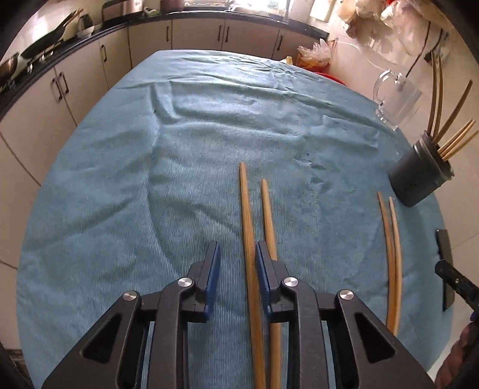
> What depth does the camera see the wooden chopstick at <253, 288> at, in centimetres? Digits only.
11.8
